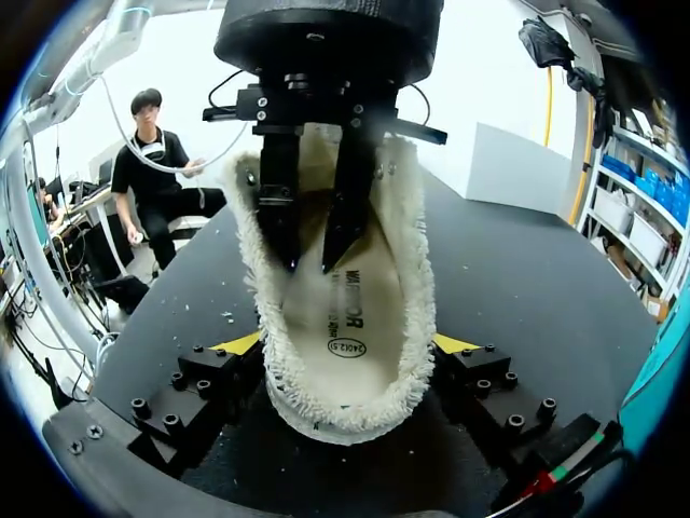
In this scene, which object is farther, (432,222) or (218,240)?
(432,222)

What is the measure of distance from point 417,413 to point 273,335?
0.260ft

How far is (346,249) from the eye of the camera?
142mm

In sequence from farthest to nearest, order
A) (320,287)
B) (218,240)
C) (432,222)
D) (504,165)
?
(504,165) > (432,222) > (218,240) > (320,287)

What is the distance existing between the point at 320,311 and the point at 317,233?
0.210ft

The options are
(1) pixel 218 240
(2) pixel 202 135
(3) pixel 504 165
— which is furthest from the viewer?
(2) pixel 202 135

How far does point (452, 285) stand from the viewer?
0.168 metres

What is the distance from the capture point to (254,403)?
0.298ft

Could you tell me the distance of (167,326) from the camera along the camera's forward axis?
4.78 inches

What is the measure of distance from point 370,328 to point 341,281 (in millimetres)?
38

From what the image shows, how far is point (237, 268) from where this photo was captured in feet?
0.597

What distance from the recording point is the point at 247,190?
0.115 m

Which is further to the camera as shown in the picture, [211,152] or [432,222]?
[211,152]

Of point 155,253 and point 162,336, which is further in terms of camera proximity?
point 155,253

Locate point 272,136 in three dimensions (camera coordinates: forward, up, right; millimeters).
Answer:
(100, 60, -37)

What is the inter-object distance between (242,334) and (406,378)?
0.340 ft

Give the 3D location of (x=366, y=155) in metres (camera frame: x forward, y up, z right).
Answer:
(0.112, 0.053, 0.011)

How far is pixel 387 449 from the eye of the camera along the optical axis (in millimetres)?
73

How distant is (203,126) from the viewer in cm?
120.0

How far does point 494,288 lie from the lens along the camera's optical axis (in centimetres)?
16.3

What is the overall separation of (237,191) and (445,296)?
0.156 metres

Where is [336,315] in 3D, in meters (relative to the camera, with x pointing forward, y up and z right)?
(0.115, -0.031, -0.004)

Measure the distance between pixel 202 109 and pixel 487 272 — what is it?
180.6 cm
